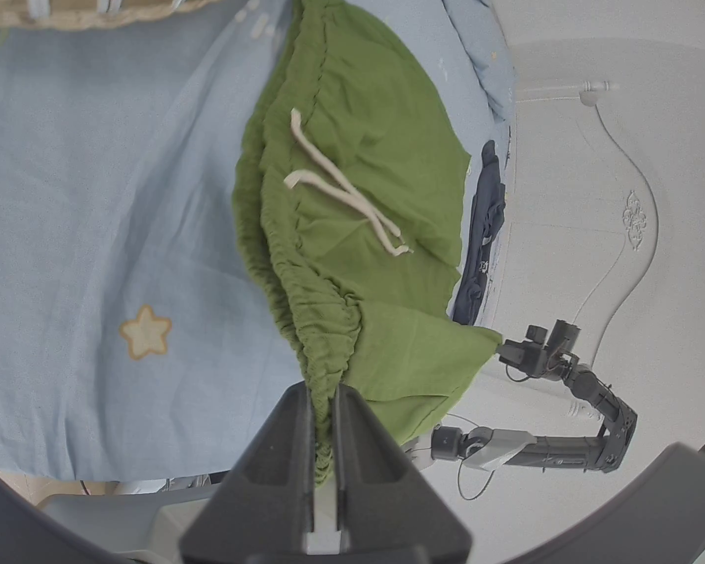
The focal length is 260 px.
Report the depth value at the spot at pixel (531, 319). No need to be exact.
88 cm
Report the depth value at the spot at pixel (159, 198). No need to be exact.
12 cm
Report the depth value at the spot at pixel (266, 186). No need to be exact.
14 cm
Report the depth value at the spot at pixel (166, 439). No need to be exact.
15 cm
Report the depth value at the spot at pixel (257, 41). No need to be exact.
14 cm
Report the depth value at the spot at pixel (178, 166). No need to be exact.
13 cm
